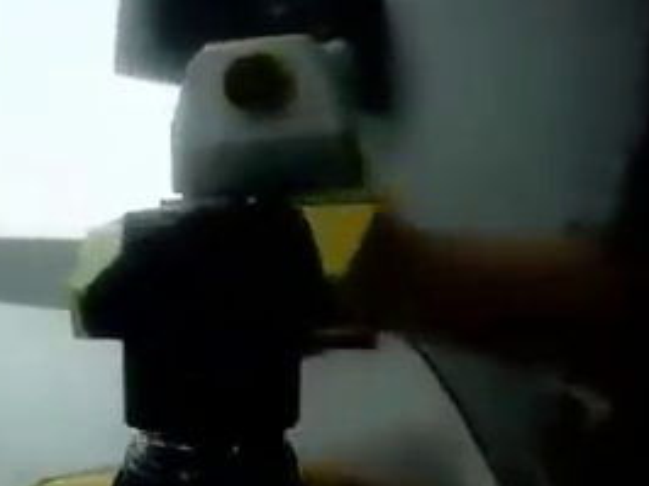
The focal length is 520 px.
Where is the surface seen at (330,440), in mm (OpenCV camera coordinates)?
(9, 138, 350)

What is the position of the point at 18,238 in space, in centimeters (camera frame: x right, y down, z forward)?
(-92.1, -1.9, 138.2)

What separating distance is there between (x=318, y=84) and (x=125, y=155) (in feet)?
4.240

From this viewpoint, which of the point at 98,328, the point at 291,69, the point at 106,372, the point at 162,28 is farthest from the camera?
the point at 162,28

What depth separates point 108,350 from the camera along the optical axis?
57.9 cm

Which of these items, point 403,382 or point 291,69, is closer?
point 291,69

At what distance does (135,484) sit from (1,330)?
658 mm

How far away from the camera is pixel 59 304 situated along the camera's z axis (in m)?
1.360

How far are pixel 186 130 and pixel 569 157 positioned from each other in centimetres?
119.8

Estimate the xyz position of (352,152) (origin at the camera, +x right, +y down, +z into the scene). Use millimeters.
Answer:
(12, -36, 208)

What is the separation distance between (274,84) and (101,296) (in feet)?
0.458

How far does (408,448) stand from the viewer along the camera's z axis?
0.338 m

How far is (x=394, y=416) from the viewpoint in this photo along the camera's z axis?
1.334 ft

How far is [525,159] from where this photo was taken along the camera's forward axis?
1.193 meters

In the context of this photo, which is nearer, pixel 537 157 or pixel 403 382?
pixel 403 382

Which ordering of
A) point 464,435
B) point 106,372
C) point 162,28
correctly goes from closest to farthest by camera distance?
point 464,435 < point 106,372 < point 162,28

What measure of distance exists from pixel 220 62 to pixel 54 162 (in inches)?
55.51

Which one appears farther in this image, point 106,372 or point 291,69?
point 106,372

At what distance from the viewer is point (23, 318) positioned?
69.5 centimetres

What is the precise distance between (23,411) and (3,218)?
4.321 ft

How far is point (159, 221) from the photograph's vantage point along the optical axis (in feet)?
0.266

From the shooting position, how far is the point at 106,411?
14.63 inches

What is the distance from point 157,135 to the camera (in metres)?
1.347
